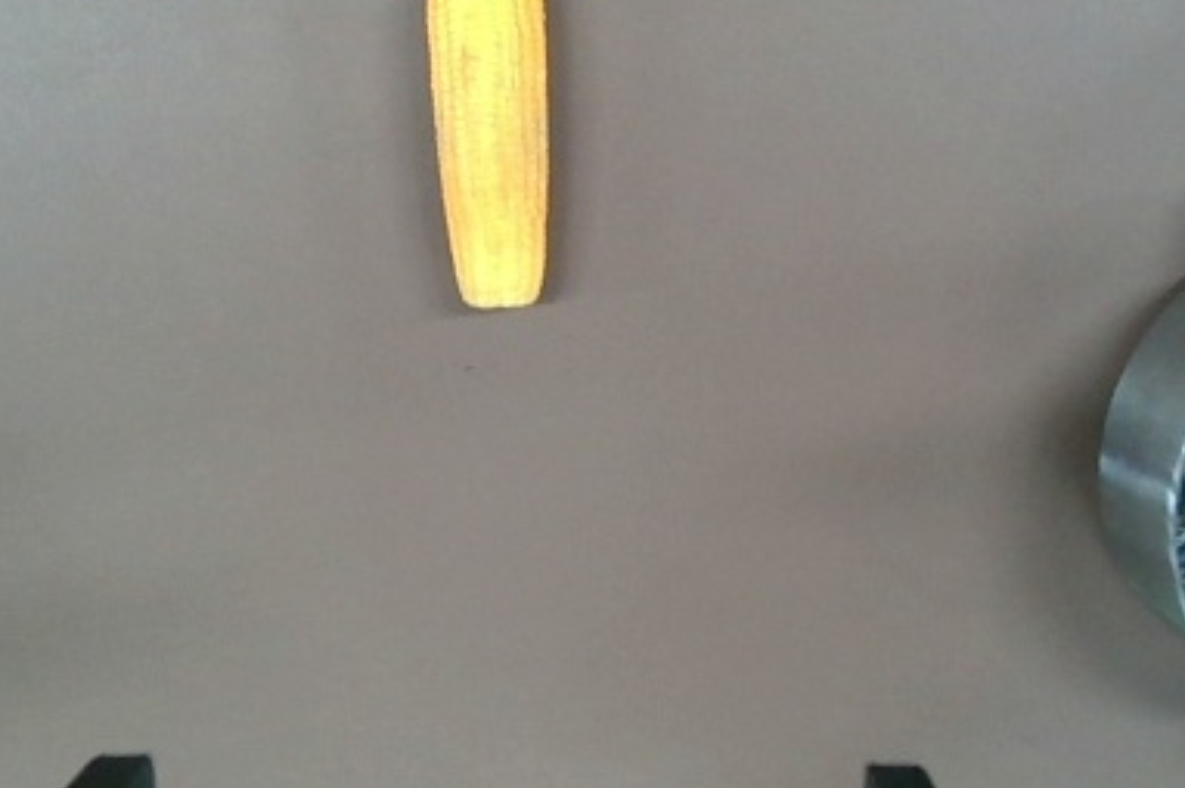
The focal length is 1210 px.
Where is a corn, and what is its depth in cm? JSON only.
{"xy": [485, 1], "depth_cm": 50.6}
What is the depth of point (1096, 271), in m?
0.59
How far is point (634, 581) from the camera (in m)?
0.62
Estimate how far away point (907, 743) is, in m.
0.64
